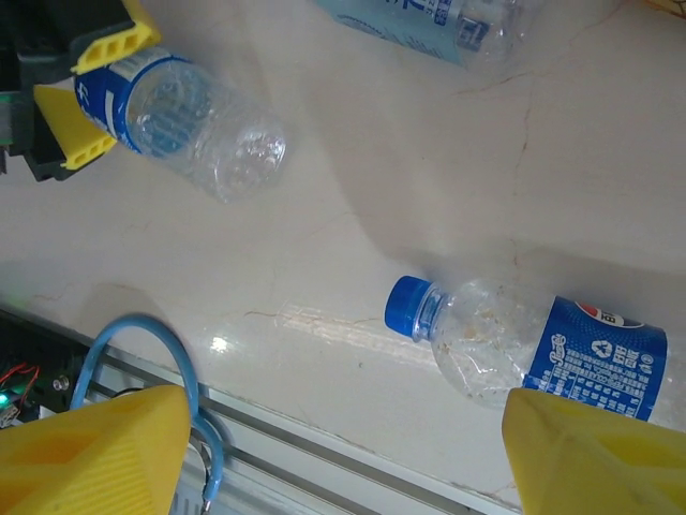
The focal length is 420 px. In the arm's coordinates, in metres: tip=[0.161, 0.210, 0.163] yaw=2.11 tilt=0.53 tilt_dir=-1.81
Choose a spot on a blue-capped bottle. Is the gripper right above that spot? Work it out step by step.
Blue-capped bottle: pixel (515, 343)
Going straight down, the gripper lands at: (440, 306)
Gap right in the image ≈ 0.034 m
Gap up in the image ≈ -0.009 m
Image right, in the arm's axes = (cos(yaw), sin(yaw)) = (cos(2.11), sin(2.11)) = (-0.513, 0.858)
Image up, in the arm's axes = (-sin(yaw), cos(yaw)) = (-0.858, -0.513)
Move = gap right × image right + gap up × image up = 0.034 × (-0.513, 0.858) + (-0.009) × (-0.858, -0.513) = (-0.010, 0.034) m
Target = tip + move = (0.161, 0.210) + (-0.010, 0.034) = (0.151, 0.244) m
Length of the move = √((-0.010)² + 0.034²) = 0.035 m
Lined up (within 0.02 m)? 0.035 ≥ 0.02, so no
